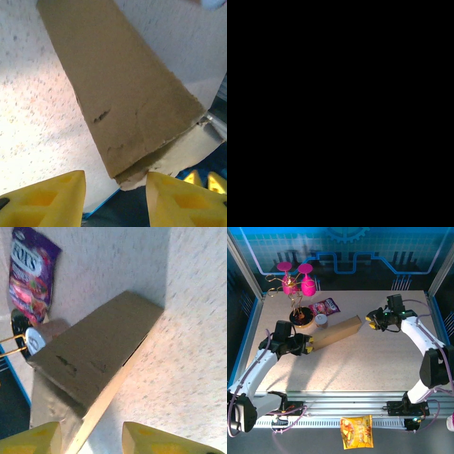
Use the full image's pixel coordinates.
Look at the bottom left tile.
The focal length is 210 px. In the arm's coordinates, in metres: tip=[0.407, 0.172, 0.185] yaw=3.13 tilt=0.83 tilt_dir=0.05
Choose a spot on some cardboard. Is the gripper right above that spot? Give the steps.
Cardboard: at (93, 358)
Spot straight below the gripper: (225, 331)
Offset right in the picture ≈ -0.049 m
Offset up in the picture ≈ -0.001 m
Picture right, in the arm's axes = (cos(yaw), sin(yaw)) = (cos(3.13), sin(3.13)) = (-1.000, 0.012)
Picture up, in the arm's axes = (-sin(yaw), cos(yaw)) = (-0.012, -1.000)
Move = offset right × picture right + offset up × picture up = -0.049 × (-1.000, 0.012) + (-0.001) × (-0.012, -1.000) = (0.049, 0.000) m
Target = tip + move = (0.407, 0.172) + (0.049, 0.000) = (0.456, 0.172) m
Distance to move = √(0.049² + 0.000²) = 0.049 m
Lined up (within 0.02 m)? 0.049 ≥ 0.02, so no
